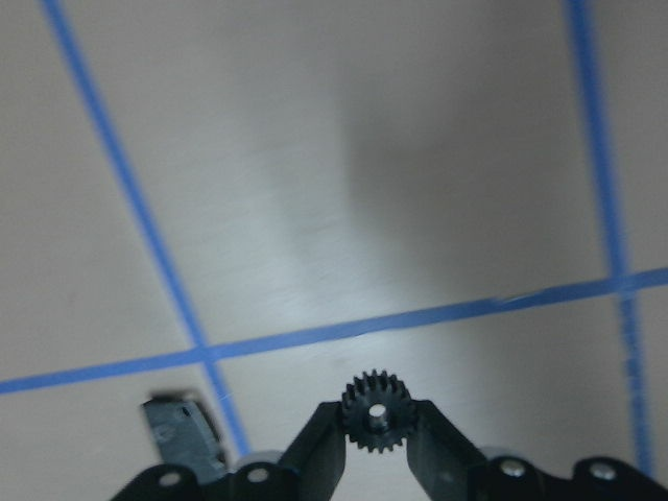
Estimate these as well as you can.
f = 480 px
Q1. Estimate the camera's range to the surface at (420, 16). Roughly is fine. Spell it out.
A1. Twenty-two centimetres

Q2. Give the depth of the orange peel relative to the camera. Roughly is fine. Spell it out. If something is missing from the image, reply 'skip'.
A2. skip

Q3. Relative to the small black gear at pixel (378, 415), how far back does the surface at (88, 129) sit? Roughly is fine. Spell it out. If something is missing from the image, reply 'skip'.
A3. Eleven centimetres

Q4. What's the range from the camera to the surface at (43, 313)? Roughly is fine. Spell it out.
A4. Thirty centimetres

